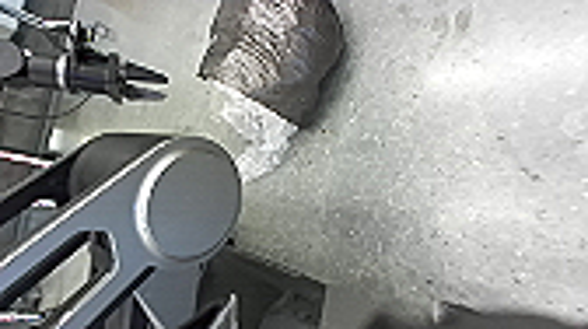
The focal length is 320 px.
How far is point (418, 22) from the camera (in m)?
0.608
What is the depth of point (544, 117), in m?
0.458
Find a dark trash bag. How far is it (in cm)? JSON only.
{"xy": [278, 36], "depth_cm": 59.7}
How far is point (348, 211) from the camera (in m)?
0.619
